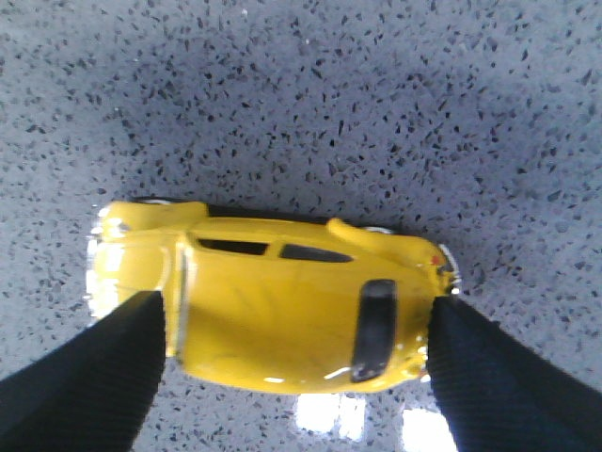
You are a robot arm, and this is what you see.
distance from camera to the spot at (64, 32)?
15.2 centimeters
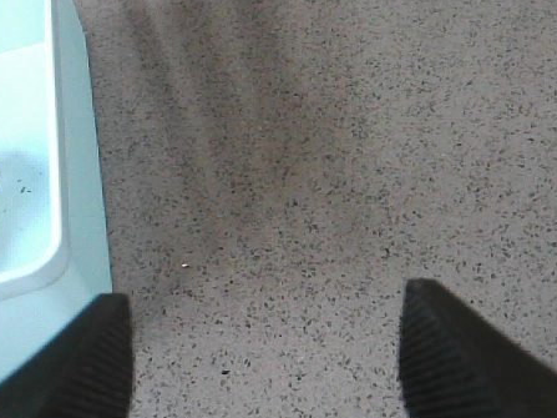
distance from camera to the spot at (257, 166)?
39.9 centimeters
